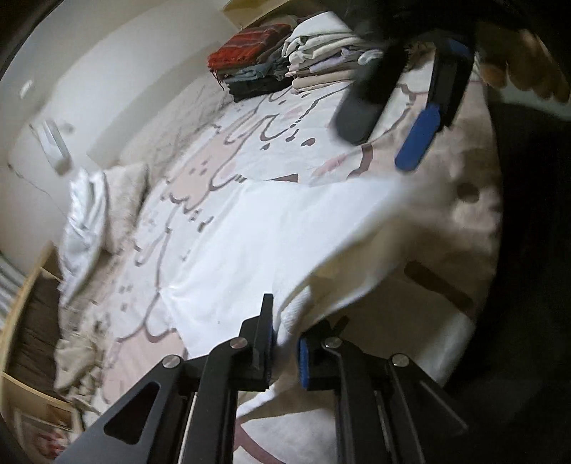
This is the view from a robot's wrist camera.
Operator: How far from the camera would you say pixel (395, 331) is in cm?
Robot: Its depth is about 11.3 cm.
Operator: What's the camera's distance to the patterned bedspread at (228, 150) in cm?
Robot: About 46.0 cm.
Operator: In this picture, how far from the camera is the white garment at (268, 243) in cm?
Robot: 20.7 cm.
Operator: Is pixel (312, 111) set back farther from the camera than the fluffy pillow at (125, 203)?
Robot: no
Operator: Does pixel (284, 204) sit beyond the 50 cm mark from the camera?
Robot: no
